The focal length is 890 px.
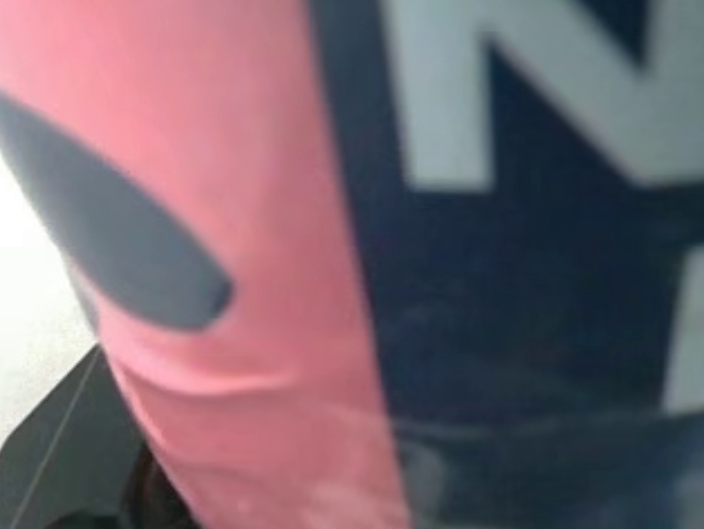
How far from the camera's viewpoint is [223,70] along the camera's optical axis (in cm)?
4.7

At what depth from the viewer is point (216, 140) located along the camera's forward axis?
0.163 feet

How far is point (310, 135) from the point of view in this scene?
0.156 feet

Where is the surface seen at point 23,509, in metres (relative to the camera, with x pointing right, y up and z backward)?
(-0.022, -0.016, -0.063)

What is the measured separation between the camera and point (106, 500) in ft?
0.206

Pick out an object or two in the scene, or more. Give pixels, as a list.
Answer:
- tube [633,166]

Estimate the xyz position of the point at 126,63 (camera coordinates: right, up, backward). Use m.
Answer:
(-0.012, 0.011, -0.049)

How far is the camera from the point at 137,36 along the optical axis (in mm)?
47

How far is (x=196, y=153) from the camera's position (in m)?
0.051

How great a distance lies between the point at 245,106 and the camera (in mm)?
48

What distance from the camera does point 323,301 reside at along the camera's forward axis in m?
0.055
